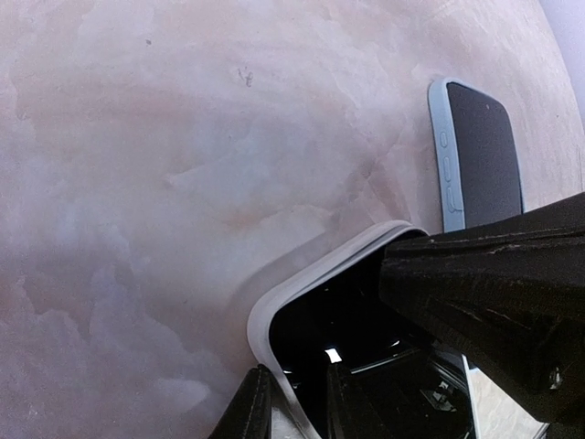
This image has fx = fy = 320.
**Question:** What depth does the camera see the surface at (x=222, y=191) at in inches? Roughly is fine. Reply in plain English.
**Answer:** Roughly 4 inches.

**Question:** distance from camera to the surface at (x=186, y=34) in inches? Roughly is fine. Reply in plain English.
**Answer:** 3 inches.

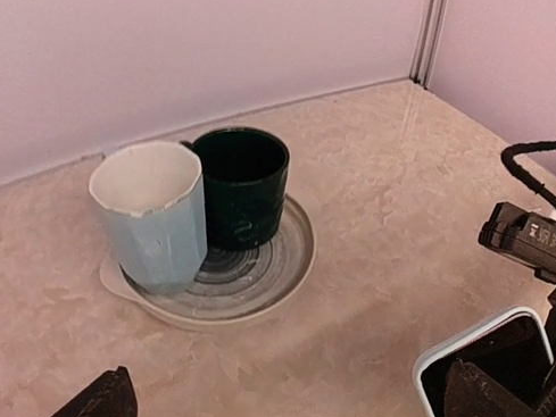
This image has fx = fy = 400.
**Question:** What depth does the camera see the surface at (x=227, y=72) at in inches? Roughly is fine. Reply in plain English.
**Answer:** Roughly 22 inches.

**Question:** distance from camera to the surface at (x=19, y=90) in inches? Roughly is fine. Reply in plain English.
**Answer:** 16 inches.

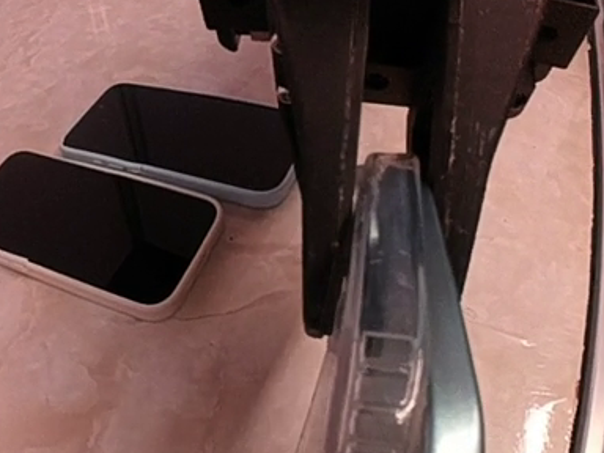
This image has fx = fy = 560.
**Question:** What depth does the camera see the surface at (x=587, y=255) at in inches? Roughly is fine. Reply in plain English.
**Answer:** Roughly 11 inches.

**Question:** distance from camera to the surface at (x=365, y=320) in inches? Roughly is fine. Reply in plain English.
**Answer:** 3 inches.

